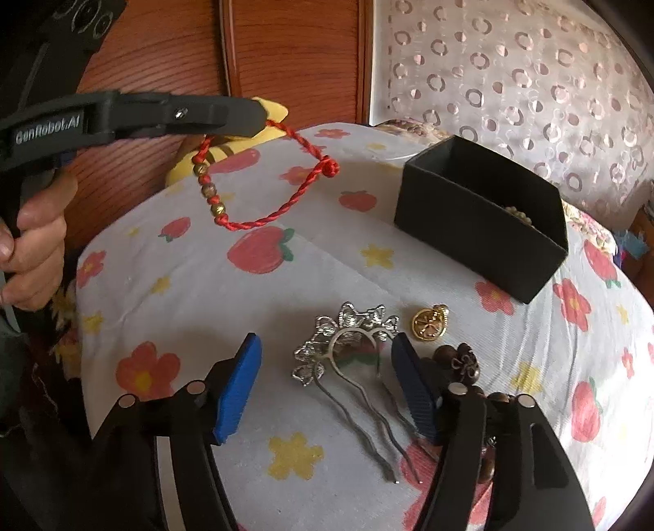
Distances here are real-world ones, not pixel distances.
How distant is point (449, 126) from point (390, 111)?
54.4 cm

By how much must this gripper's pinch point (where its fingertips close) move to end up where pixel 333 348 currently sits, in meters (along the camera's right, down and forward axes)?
(0.003, 0.002, 0.001)

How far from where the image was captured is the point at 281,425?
4.10 inches

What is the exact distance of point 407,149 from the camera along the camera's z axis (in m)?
0.31

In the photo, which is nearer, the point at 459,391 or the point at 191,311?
the point at 459,391

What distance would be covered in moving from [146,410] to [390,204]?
22.6 centimetres

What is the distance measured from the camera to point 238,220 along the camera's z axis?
0.21 meters

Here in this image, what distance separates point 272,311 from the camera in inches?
5.79

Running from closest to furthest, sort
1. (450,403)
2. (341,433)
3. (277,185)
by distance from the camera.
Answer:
(450,403) < (341,433) < (277,185)

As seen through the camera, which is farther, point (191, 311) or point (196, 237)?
point (196, 237)

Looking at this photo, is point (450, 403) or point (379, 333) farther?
point (379, 333)

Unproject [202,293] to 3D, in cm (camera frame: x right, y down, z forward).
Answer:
(-8.3, 1.2, 15.6)

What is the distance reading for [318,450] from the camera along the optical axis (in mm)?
96

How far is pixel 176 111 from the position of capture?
6.8cm

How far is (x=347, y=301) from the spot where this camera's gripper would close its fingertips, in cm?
3.2

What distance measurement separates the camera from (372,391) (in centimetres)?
11.5

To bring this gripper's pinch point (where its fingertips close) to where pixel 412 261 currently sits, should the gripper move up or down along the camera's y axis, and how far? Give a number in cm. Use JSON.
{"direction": "up", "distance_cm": 4.6}

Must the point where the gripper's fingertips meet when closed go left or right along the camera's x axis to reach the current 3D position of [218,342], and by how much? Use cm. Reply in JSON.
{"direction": "left", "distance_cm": 6.3}

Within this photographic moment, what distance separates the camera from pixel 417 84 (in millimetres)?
1482

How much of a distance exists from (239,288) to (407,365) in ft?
0.37

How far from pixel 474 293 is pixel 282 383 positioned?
0.14 meters

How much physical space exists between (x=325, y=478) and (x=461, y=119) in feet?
7.06

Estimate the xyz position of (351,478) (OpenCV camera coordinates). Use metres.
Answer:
(0.012, 0.092, 0.086)

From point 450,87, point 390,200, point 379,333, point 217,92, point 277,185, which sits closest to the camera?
point 379,333

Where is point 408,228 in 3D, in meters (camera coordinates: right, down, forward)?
(0.064, -0.036, 0.186)

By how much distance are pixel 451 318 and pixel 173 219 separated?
0.25 m

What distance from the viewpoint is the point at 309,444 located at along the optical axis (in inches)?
3.87
